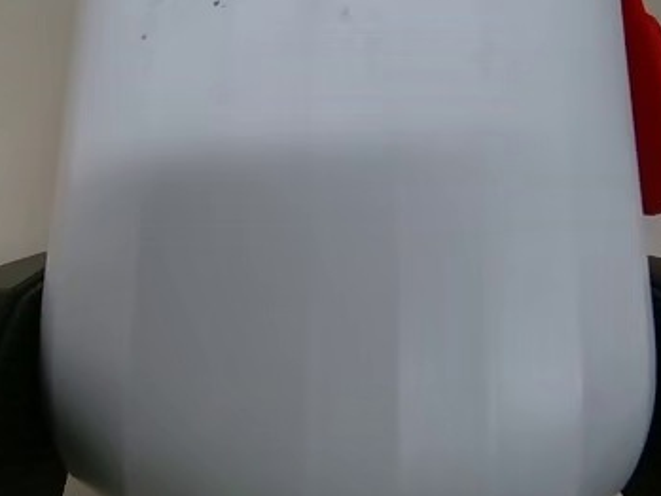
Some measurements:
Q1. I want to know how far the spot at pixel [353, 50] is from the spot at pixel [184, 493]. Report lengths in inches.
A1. 1.8 in

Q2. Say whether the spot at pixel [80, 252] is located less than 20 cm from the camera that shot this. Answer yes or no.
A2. yes

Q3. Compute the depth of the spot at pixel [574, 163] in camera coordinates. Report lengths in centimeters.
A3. 7.5 cm

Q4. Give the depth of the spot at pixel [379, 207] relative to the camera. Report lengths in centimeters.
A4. 7.0 cm

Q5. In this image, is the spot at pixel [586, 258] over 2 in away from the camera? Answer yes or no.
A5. yes

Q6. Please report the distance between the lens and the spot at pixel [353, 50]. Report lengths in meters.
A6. 0.074 m

